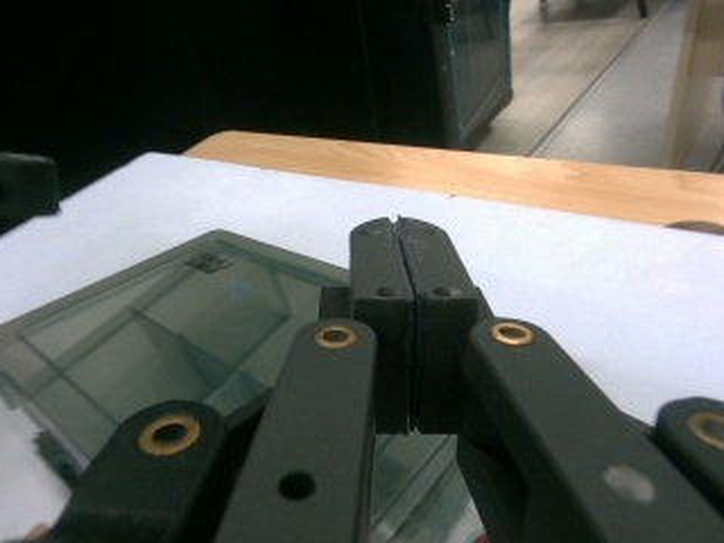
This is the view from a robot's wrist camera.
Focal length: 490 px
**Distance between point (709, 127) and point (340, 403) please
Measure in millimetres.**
I'd say 1941 millimetres.

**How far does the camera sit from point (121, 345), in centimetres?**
It's roughly 23.9 centimetres from the lens.

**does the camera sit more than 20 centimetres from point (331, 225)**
yes

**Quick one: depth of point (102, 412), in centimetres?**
20.4 centimetres.

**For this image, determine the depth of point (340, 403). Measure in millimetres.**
Somewhere near 62 millimetres.

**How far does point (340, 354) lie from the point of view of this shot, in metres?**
The depth is 0.072 metres.

